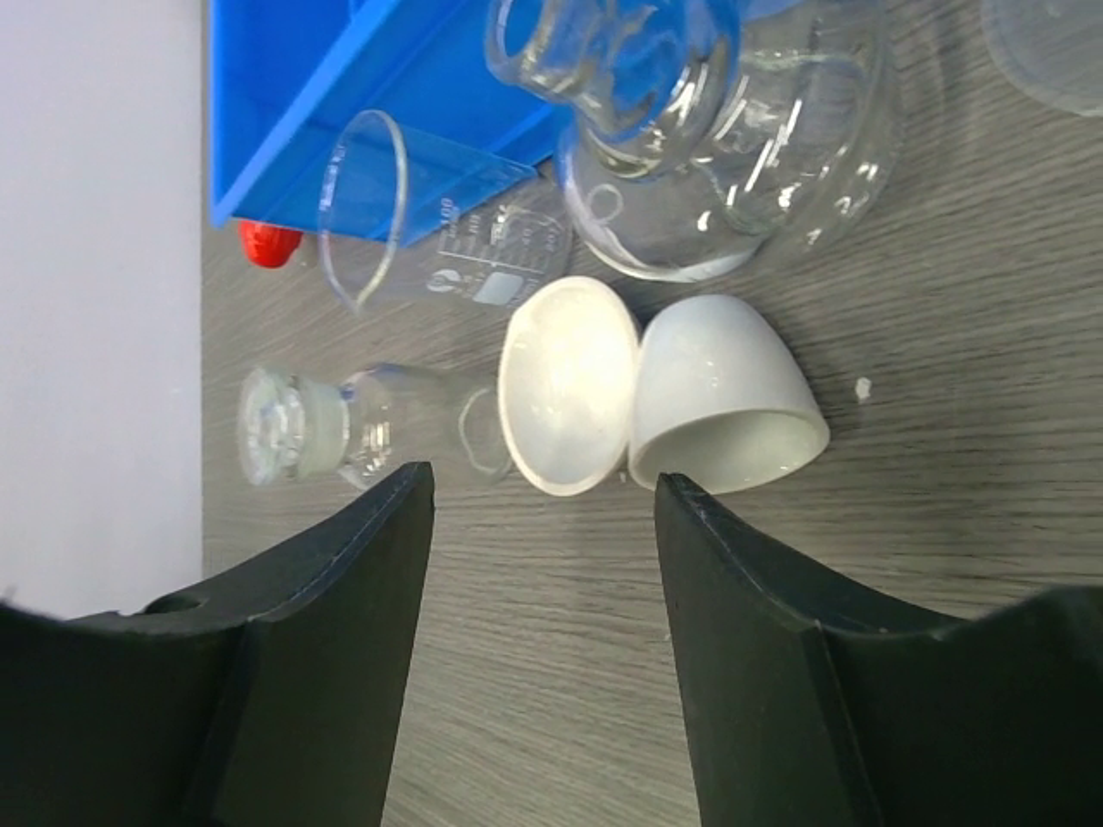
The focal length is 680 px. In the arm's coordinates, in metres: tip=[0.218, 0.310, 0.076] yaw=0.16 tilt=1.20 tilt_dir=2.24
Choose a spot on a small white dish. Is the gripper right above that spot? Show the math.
Small white dish: pixel (573, 336)
Spot straight below the gripper: (716, 489)
Offset right in the image: about -0.037 m
Offset up in the image: about 0.046 m
Image right, in the arm's axes = (cos(yaw), sin(yaw)) = (cos(0.16), sin(0.16)) = (0.987, 0.159)
Image up, in the arm's axes = (-sin(yaw), cos(yaw)) = (-0.159, 0.987)
Move = offset right * image right + offset up * image up = -0.037 * (0.987, 0.159) + 0.046 * (-0.159, 0.987) = (-0.044, 0.040) m
Target = tip + move = (0.218, 0.310) + (-0.044, 0.040) = (0.174, 0.350) m
Length of the move = sqrt((-0.044)^2 + 0.040^2) = 0.059 m
Lined up (within 0.02 m)? 0.059 >= 0.02, so no
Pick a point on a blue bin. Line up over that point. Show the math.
Blue bin: pixel (297, 64)
Spot straight below the gripper: (716, 489)
Offset right in the image: about -0.174 m
Offset up in the image: about 0.183 m
Image right, in the arm's axes = (cos(yaw), sin(yaw)) = (cos(0.16), sin(0.16)) = (0.987, 0.159)
Image up, in the arm's axes = (-sin(yaw), cos(yaw)) = (-0.159, 0.987)
Move = offset right * image right + offset up * image up = -0.174 * (0.987, 0.159) + 0.183 * (-0.159, 0.987) = (-0.201, 0.153) m
Target = tip + move = (0.218, 0.310) + (-0.201, 0.153) = (0.017, 0.463) m
Length of the move = sqrt((-0.201)^2 + 0.153^2) = 0.253 m
Already lined up (within 0.02 m)? 0.253 >= 0.02, so no
